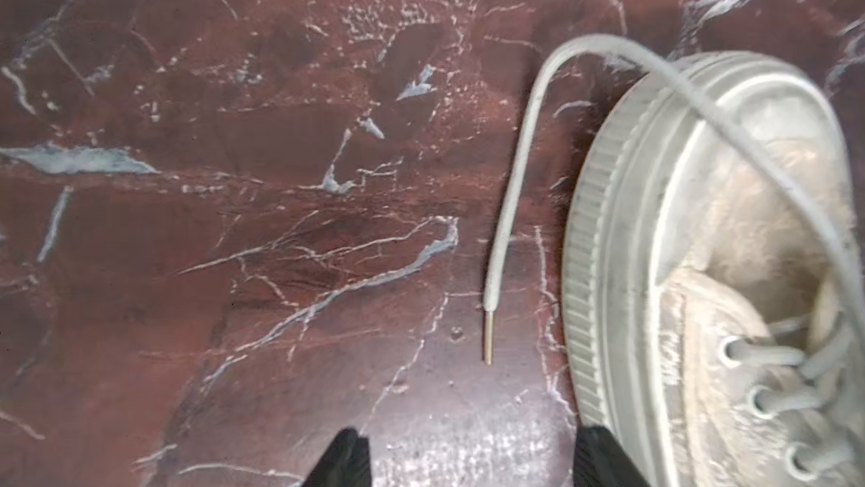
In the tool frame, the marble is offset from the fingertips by 0.093 metres to the left, 0.062 metres up and 0.096 metres forward.
